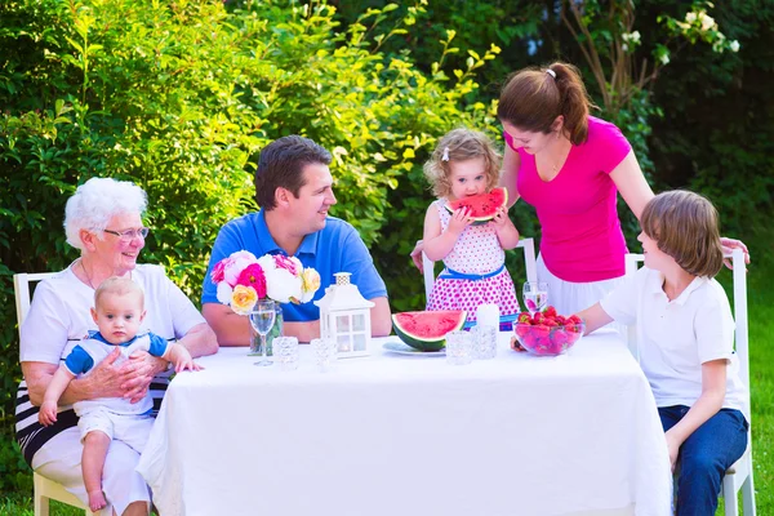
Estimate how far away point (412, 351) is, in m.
3.613
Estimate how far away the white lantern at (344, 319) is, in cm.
353.1
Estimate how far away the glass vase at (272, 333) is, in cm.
368.8
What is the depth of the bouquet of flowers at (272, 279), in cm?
353.9
